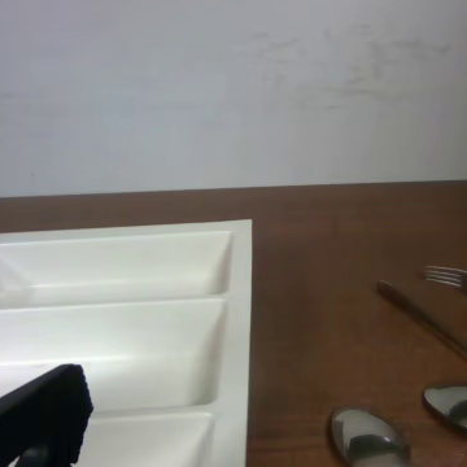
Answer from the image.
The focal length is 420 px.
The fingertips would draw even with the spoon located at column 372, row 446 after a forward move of 0.112 meters.
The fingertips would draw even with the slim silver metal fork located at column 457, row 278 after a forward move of 0.284 meters.
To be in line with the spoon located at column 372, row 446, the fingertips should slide 0.055 meters right.
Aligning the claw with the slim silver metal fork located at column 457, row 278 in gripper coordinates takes 0.167 meters right and 0.140 meters down.
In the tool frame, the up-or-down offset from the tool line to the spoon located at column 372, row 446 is 0.161 meters down.
